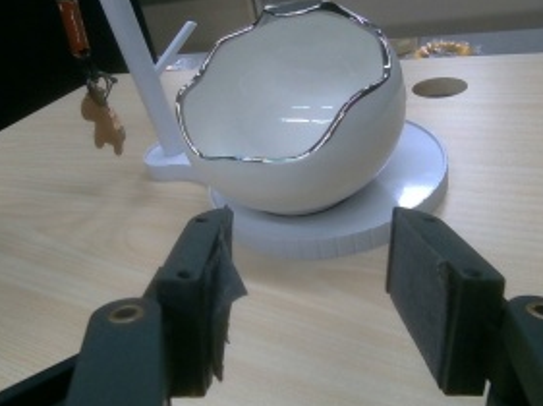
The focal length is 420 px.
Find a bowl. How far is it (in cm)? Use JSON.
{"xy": [290, 103], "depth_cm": 29.4}
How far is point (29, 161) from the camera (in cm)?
45.8
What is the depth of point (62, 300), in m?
0.264
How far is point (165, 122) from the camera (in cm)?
35.4
